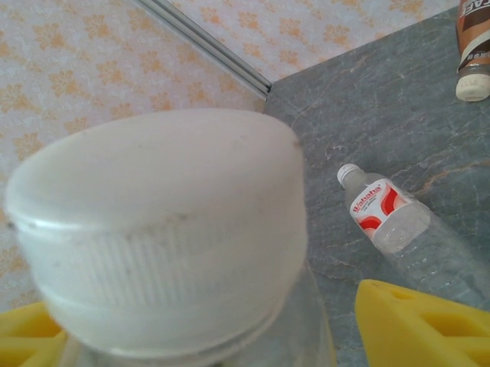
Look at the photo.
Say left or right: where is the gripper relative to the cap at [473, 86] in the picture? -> Left.
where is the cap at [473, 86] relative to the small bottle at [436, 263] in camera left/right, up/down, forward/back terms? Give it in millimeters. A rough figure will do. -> Right 82 mm, up 175 mm, forward 66 mm.
